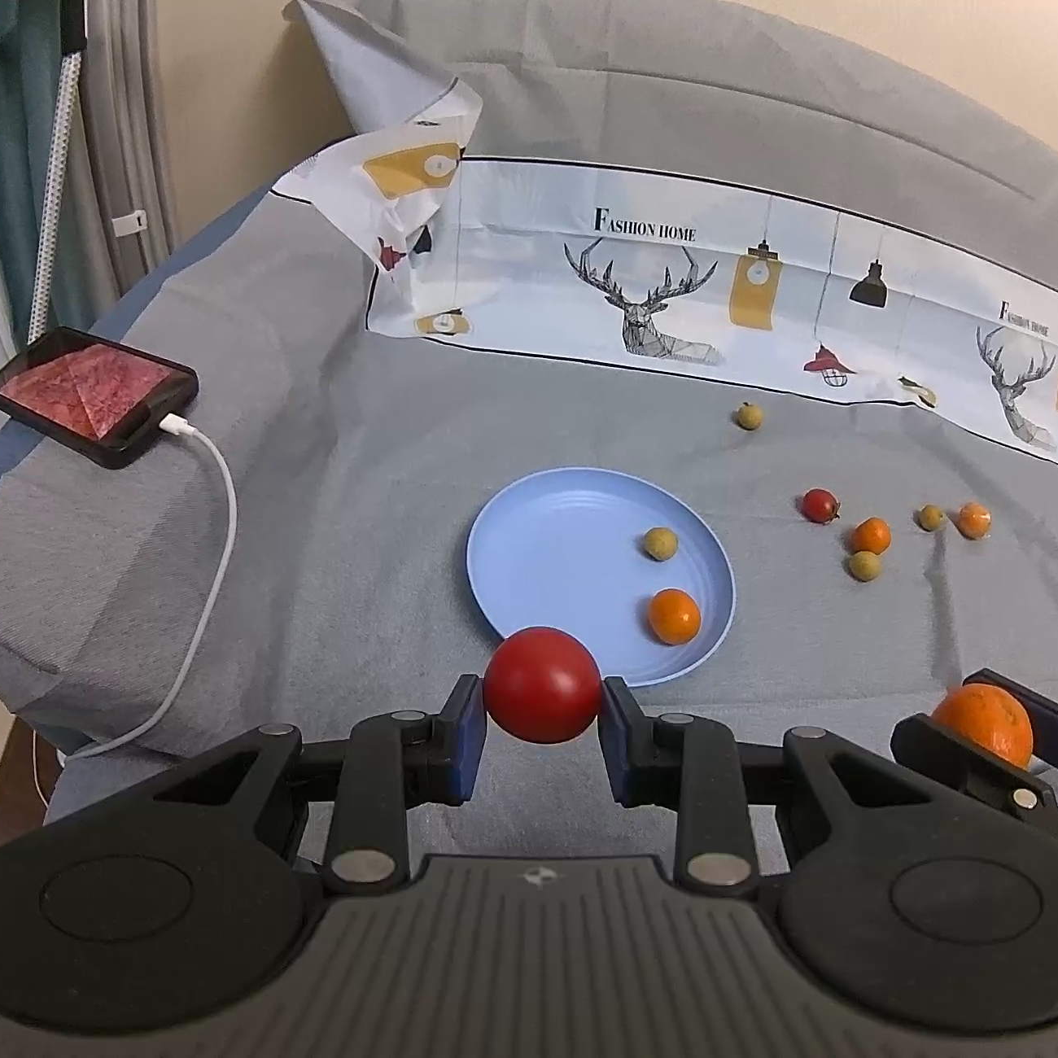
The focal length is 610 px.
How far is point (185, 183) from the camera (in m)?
0.763
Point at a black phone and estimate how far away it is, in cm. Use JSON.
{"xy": [98, 395], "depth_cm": 26.5}
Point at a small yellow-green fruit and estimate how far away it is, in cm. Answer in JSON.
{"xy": [930, 516], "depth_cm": 53.1}
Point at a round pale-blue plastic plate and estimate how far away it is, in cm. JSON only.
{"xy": [555, 553], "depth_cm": 45.1}
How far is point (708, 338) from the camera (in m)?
0.694
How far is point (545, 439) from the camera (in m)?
0.544
